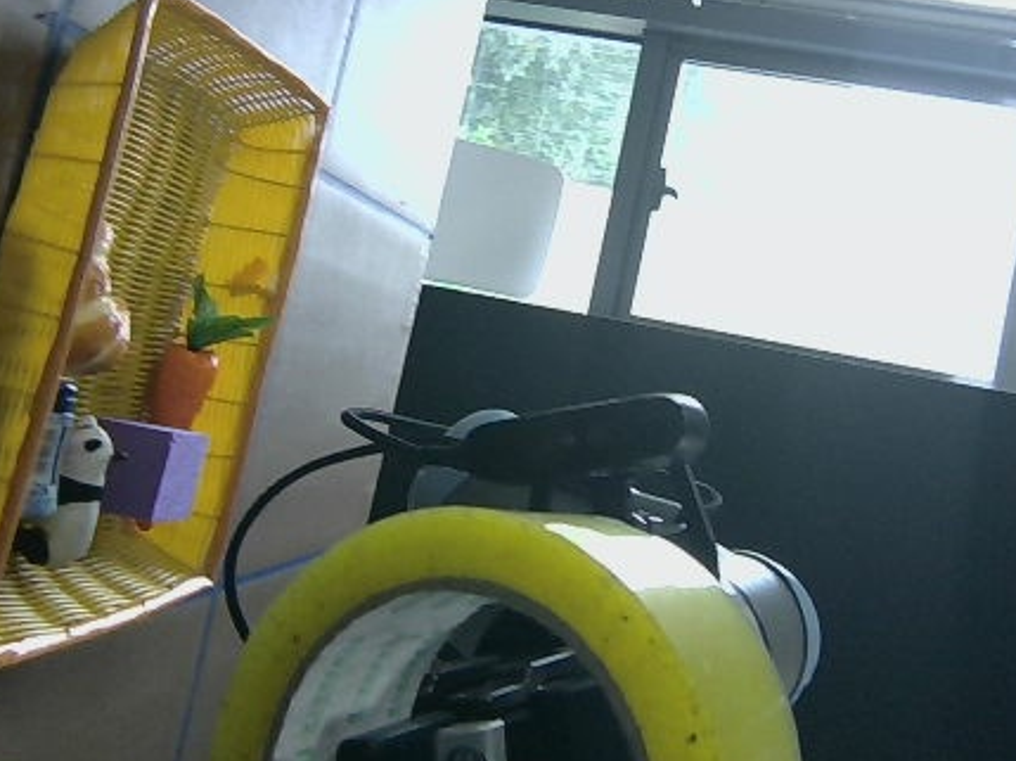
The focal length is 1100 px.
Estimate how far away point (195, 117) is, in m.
0.80
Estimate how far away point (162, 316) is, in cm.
81.2
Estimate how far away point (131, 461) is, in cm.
73.7
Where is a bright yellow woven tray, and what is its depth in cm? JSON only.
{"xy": [176, 138], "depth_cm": 78.4}
